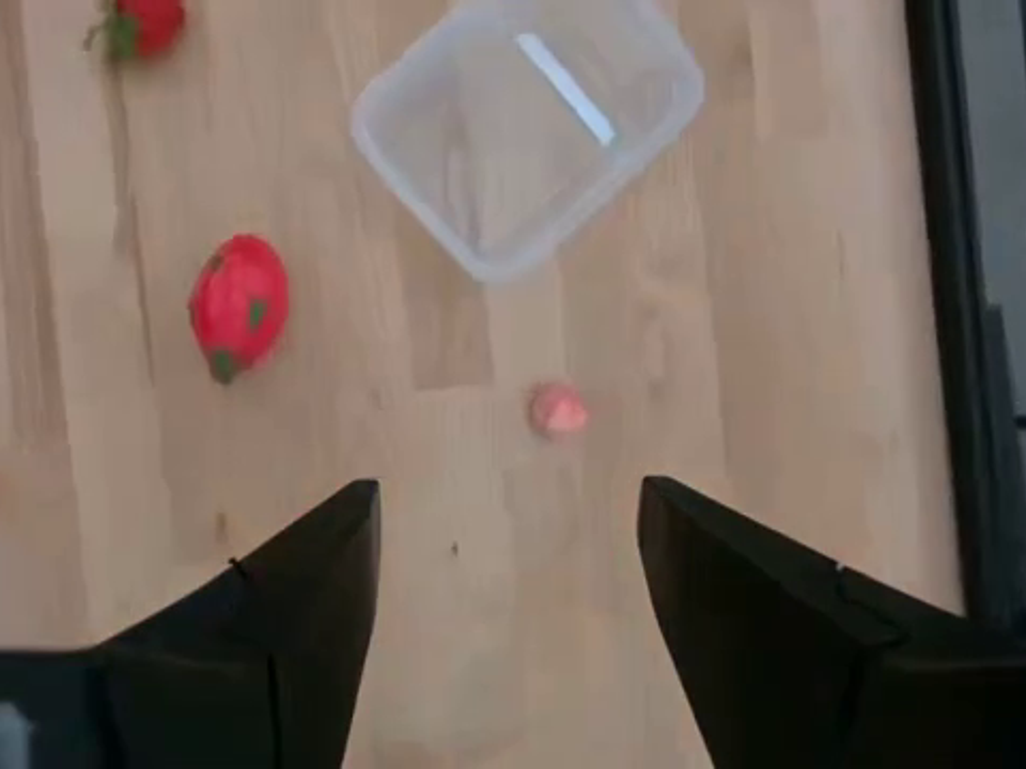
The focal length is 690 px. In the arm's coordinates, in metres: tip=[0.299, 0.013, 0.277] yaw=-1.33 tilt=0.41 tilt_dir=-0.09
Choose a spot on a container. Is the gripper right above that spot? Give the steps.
Container: at (535, 99)
Spot straight below the gripper: (389, 435)
Offset right in the picture: about 0.086 m
Offset up in the picture: about 0.200 m
Picture right, in the arm's axes = (cos(yaw), sin(yaw)) = (cos(-1.33), sin(-1.33)) = (0.238, -0.971)
Picture up, in the arm's axes = (-sin(yaw), cos(yaw)) = (0.971, 0.238)
Move = offset right * picture right + offset up * picture up = 0.086 * (0.238, -0.971) + 0.200 * (0.971, 0.238) = (0.215, -0.036) m
Target = tip + move = (0.299, 0.013) + (0.215, -0.036) = (0.514, -0.023) m
Length of the move = sqrt(0.215^2 + (-0.036)^2) = 0.218 m
Lined up (within 0.02 m)? 0.218 >= 0.02, so no
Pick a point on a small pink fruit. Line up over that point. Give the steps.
Small pink fruit: at (558, 415)
Spot straight below the gripper: (389, 435)
Offset right in the picture: about 0.097 m
Offset up in the picture: about 0.011 m
Picture right, in the arm's axes = (cos(yaw), sin(yaw)) = (cos(-1.33), sin(-1.33)) = (0.238, -0.971)
Picture up, in the arm's axes = (-sin(yaw), cos(yaw)) = (0.971, 0.238)
Move = offset right * picture right + offset up * picture up = 0.097 * (0.238, -0.971) + 0.011 * (0.971, 0.238) = (0.034, -0.092) m
Target = tip + move = (0.299, 0.013) + (0.034, -0.092) = (0.333, -0.079) m
Length of the move = sqrt(0.034^2 + (-0.092)^2) = 0.098 m
Lined up already (within 0.02 m)? 0.098 >= 0.02, so no
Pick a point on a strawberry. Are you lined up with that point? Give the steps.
Strawberry: at (240, 300)
Spot straight below the gripper: (389, 435)
Offset right in the picture: about -0.076 m
Offset up in the picture: about 0.068 m
Picture right, in the arm's axes = (cos(yaw), sin(yaw)) = (cos(-1.33), sin(-1.33)) = (0.238, -0.971)
Picture up, in the arm's axes = (-sin(yaw), cos(yaw)) = (0.971, 0.238)
Move = offset right * picture right + offset up * picture up = -0.076 * (0.238, -0.971) + 0.068 * (0.971, 0.238) = (0.048, 0.090) m
Target = tip + move = (0.299, 0.013) + (0.048, 0.090) = (0.347, 0.103) m
Length of the move = sqrt(0.048^2 + 0.090^2) = 0.102 m
Lined up (within 0.02 m)? 0.102 >= 0.02, so no
